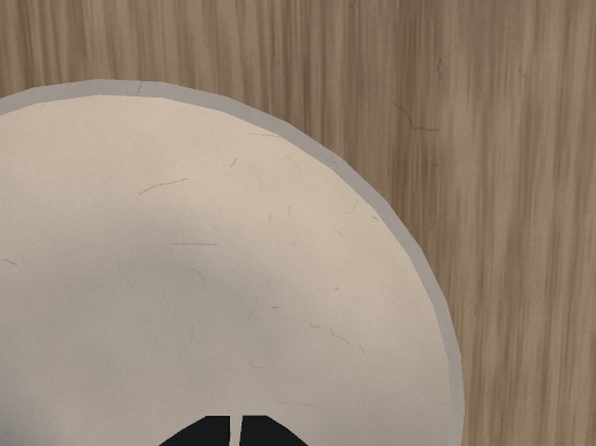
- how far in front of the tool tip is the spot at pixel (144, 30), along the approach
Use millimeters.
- 21mm
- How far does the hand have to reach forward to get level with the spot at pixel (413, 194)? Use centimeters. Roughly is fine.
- 2cm
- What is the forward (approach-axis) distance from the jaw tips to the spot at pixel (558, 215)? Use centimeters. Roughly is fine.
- 2cm
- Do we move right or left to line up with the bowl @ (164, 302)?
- left
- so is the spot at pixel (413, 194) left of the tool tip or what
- nope
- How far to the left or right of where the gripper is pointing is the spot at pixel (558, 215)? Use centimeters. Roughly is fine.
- right by 8cm
